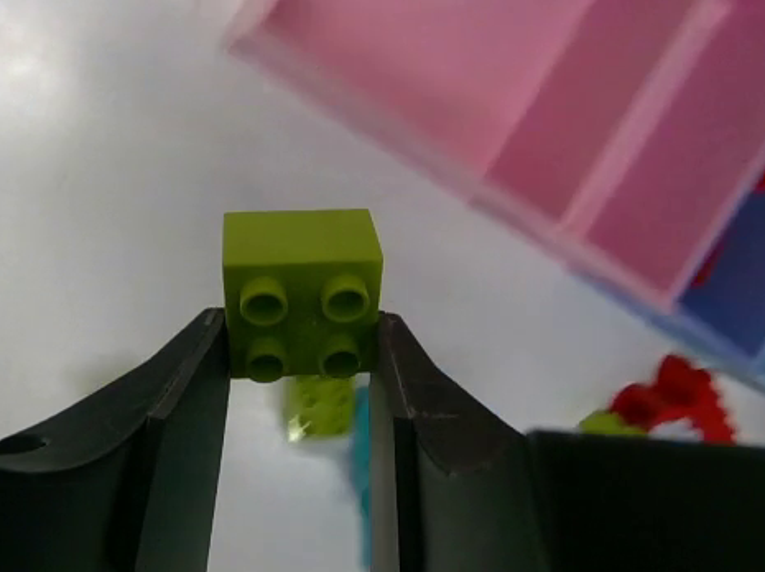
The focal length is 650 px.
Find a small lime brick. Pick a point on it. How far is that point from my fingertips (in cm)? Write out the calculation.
Where the fingertips would meet: pixel (289, 328), depth ≈ 14.9 cm
Small lime brick: pixel (303, 270), depth ≈ 13.0 cm
Forward = object depth - fingertip depth = 13.0 - 14.9 = -1.9 cm
Right of the fingertips ≈ 0.4 cm
Down from the fingertips ≈ -1.4 cm
Distance = sqrt(forward^2 + right^2 + down^2) = sqrt((-1.9)^2 + 0.4^2 + (-1.4)^2) = 2.4 cm
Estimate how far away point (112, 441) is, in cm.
7.5
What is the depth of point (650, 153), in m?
0.340
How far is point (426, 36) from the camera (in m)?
0.295
